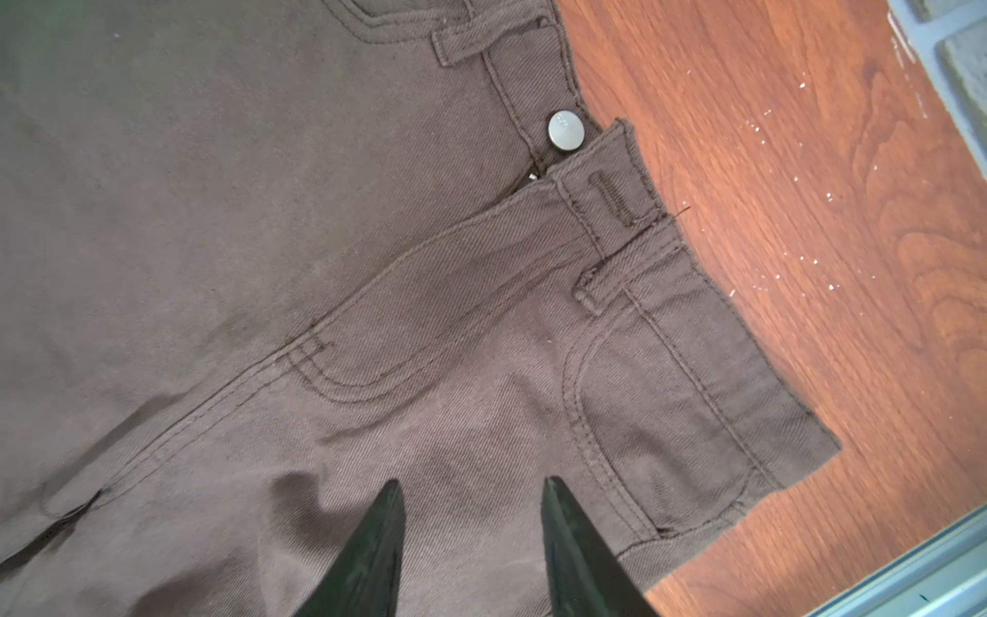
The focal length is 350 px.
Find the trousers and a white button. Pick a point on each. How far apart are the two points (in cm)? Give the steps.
Trousers: at (330, 290), depth ≈ 15.9 cm
White button: at (567, 133), depth ≈ 15.5 cm
Offset across the image ≈ 12.6 cm
Depth offset = 15.9 - 15.5 = 0.4 cm
Distance = √(offset across the image² + depth offset²) = √(12.6² + 0.4²) = 12.6 cm
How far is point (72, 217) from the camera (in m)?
0.17
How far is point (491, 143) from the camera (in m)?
0.16
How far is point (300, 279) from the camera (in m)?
0.16
